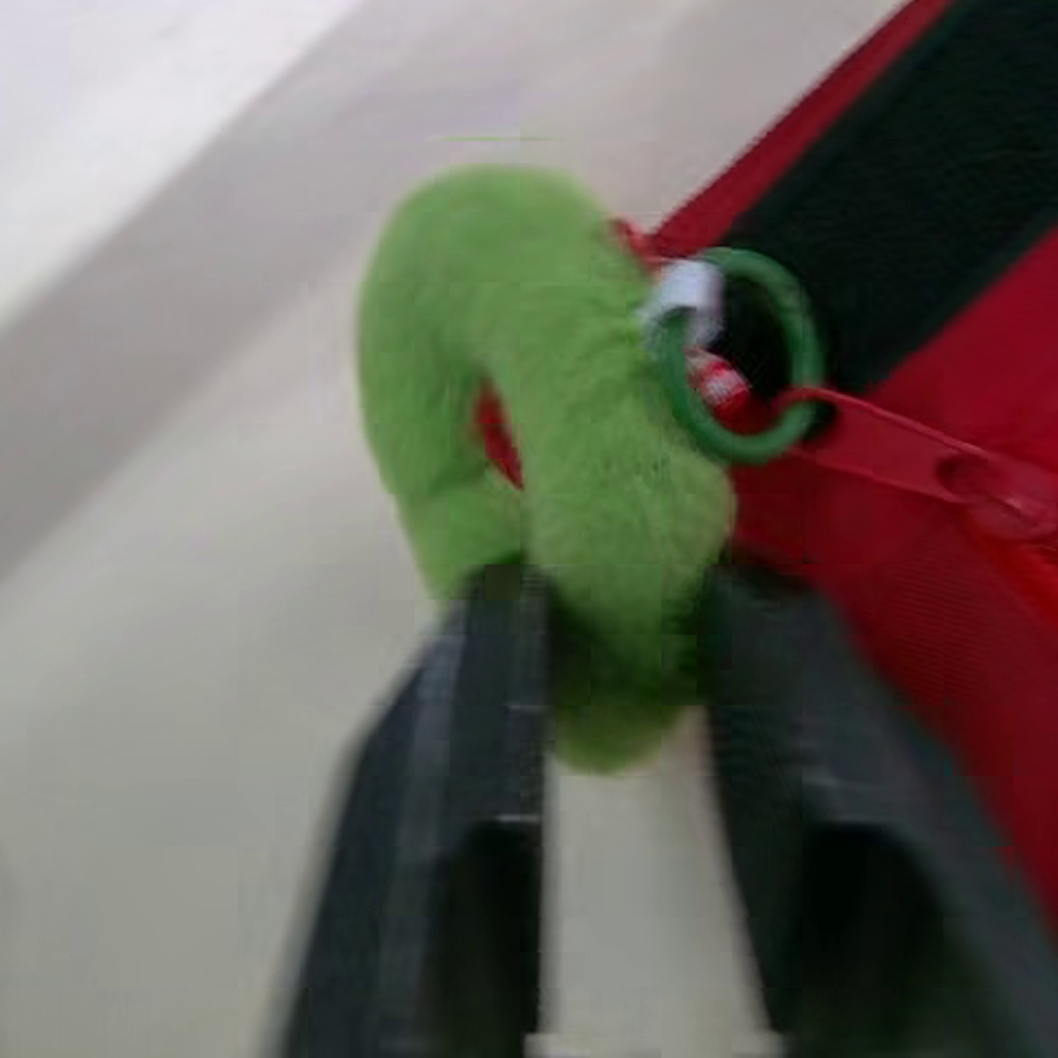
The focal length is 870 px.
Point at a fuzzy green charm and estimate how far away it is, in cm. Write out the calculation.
Location: (503, 285)
Edges: (435, 181), (659, 739)
Span in the image = √((659 - 435)² + (739 - 181)²) = 601 px
Real span ≈ 6.9 cm
Depth = focal length · real span / span in the image = 870 · 6.9 / 601 = 10.0 cm
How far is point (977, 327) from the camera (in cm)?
8.7
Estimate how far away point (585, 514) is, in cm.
8.5
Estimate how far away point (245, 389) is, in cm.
17.3
